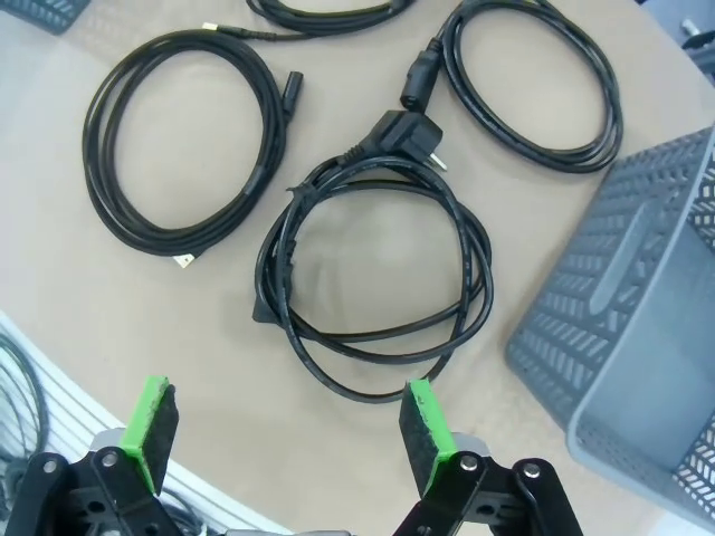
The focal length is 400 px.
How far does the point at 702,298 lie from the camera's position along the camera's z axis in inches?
11.31

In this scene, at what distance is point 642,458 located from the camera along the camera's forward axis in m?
0.294

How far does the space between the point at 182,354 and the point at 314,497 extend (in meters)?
0.159

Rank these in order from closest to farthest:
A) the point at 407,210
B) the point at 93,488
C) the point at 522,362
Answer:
the point at 93,488
the point at 522,362
the point at 407,210

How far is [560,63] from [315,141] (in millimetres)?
210

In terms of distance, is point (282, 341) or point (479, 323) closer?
point (479, 323)

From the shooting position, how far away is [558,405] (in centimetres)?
19.0

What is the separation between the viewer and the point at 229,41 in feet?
0.833

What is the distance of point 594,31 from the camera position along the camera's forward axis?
0.872ft

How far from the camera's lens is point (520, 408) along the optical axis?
0.299m

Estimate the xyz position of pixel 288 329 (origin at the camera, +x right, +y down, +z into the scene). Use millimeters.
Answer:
(-43, 32, 251)

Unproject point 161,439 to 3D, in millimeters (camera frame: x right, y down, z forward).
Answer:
(-58, 47, 104)

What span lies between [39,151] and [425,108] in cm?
33.1

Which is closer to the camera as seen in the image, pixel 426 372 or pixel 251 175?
pixel 251 175

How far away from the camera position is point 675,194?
0.572ft

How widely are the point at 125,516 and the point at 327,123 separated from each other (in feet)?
0.871

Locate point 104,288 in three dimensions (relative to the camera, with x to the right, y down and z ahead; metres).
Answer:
(-0.204, 0.008, 0.285)

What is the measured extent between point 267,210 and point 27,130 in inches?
10.17

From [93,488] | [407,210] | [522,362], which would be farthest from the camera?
[407,210]

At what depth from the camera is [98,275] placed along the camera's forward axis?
0.932 feet

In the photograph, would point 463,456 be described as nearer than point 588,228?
Yes

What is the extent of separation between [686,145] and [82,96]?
17.81 inches

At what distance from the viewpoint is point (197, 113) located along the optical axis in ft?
0.893
